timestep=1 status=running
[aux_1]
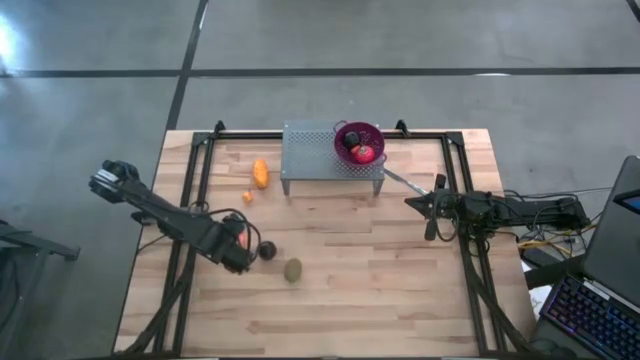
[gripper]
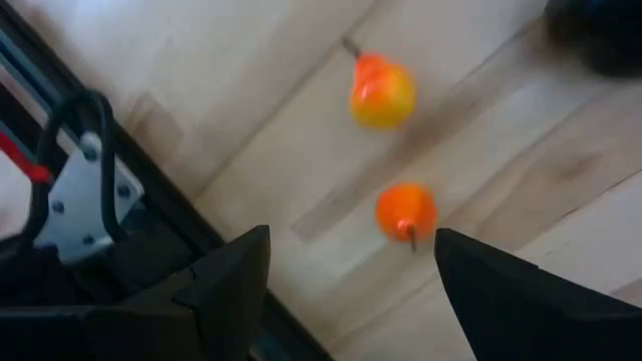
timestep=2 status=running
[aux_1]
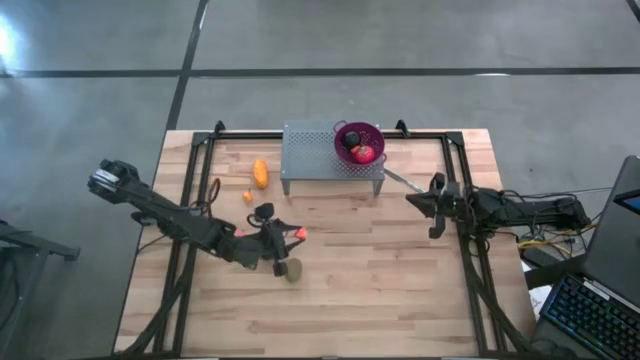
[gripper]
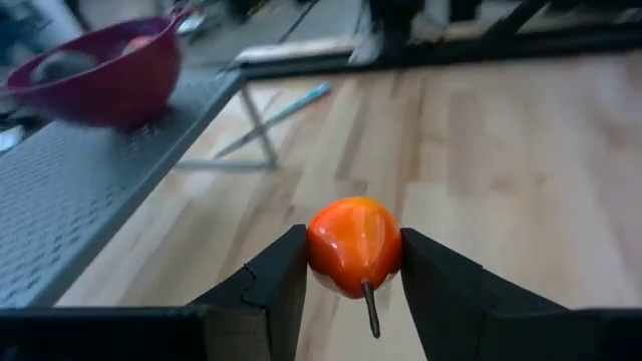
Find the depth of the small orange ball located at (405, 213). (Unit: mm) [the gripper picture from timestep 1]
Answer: 155
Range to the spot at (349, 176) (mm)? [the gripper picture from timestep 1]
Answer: 184
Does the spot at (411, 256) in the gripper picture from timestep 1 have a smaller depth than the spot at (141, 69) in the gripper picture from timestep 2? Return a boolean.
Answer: true
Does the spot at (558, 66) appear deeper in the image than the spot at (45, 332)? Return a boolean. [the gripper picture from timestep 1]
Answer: true
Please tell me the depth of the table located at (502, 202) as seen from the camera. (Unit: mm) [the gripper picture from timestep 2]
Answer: 323
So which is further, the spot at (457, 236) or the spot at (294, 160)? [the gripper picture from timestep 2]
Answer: spot at (294, 160)
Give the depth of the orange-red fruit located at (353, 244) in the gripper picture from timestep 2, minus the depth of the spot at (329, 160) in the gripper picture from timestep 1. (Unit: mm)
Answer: -97
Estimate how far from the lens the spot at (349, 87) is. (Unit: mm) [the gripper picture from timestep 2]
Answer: 560
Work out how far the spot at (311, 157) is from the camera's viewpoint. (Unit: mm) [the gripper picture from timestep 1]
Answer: 187
